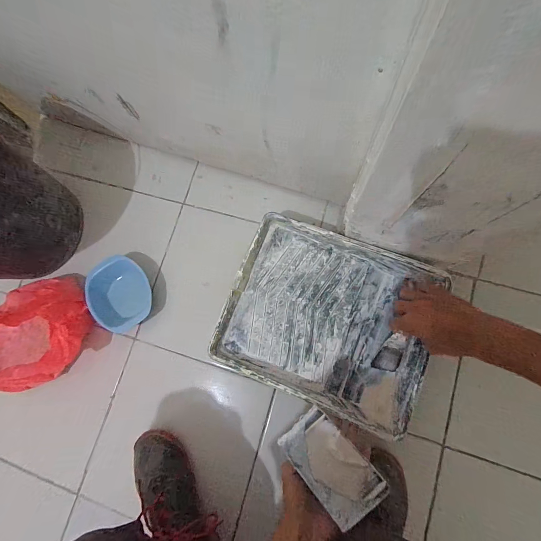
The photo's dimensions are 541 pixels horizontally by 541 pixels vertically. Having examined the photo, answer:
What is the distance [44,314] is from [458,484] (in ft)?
2.85

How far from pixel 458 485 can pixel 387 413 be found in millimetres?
260

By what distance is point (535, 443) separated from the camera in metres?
0.50

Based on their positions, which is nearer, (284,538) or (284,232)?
(284,538)

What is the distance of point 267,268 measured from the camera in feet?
1.70

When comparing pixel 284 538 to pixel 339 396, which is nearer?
pixel 284 538

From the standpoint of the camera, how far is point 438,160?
0.23m

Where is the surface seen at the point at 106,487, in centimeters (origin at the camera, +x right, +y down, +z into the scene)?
(-33.6, 44.5, 56.8)

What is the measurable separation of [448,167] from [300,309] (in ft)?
1.07

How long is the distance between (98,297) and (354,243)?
20.13 inches

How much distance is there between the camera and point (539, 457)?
1.605 ft

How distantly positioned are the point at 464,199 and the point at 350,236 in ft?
0.68

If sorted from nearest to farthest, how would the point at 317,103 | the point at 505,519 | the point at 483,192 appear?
the point at 483,192 < the point at 317,103 < the point at 505,519

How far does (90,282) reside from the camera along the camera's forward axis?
552mm

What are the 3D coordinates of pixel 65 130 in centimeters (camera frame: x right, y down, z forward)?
(-44.7, -30.5, 60.5)

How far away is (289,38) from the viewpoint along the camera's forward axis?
0.37 m

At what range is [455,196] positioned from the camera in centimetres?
27.6

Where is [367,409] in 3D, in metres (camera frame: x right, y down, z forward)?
(0.170, 0.245, 0.489)

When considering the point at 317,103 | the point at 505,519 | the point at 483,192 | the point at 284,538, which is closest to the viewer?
the point at 483,192

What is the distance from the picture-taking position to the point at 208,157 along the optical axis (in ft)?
2.02

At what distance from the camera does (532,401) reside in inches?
20.03

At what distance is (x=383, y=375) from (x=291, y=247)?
0.29m

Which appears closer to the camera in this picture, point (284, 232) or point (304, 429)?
point (304, 429)
